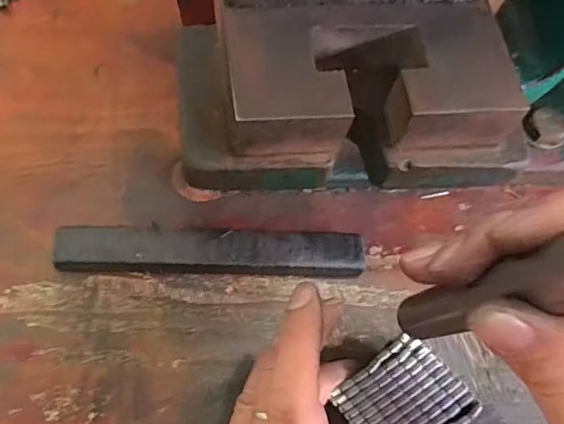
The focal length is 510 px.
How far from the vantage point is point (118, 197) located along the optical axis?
0.27 metres

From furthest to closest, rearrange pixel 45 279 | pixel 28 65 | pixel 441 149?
1. pixel 28 65
2. pixel 45 279
3. pixel 441 149

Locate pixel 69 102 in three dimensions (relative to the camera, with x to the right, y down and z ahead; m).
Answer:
(-0.126, -0.063, 0.296)

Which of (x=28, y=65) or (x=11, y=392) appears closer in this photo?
(x=11, y=392)

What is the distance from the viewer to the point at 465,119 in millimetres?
195

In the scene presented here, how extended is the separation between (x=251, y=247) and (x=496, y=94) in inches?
4.69

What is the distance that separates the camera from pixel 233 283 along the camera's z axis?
10.07 inches

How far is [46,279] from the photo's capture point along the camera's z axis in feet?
0.79

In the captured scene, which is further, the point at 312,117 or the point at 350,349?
the point at 350,349

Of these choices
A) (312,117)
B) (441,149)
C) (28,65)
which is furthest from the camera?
(28,65)

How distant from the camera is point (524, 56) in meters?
0.25

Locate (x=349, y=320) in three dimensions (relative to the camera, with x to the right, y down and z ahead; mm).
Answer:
(31, 55, 255)

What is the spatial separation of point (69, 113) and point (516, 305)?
25.4 centimetres

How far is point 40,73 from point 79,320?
160mm

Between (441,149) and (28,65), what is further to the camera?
(28,65)

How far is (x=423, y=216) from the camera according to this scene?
0.29 meters

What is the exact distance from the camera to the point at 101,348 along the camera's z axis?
0.745 feet

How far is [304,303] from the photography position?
0.17 m

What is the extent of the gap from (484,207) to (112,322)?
0.684 ft

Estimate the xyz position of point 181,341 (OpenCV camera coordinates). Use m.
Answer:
(-0.049, 0.063, 0.236)

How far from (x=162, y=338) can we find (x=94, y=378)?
0.121 ft

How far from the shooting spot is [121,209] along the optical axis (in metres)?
0.27

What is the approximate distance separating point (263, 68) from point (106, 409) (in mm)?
158
